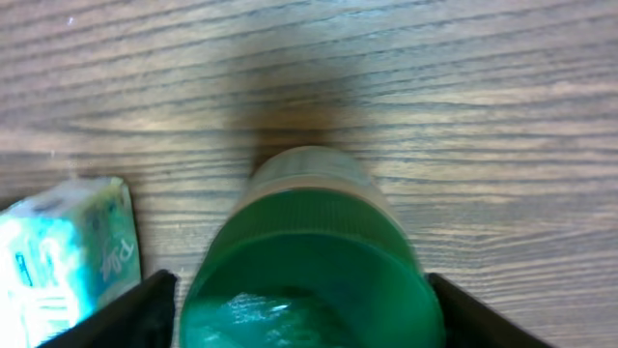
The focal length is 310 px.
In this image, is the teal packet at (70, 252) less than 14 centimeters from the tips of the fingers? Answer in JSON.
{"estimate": true}
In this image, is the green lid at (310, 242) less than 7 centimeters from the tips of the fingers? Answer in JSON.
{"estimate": true}
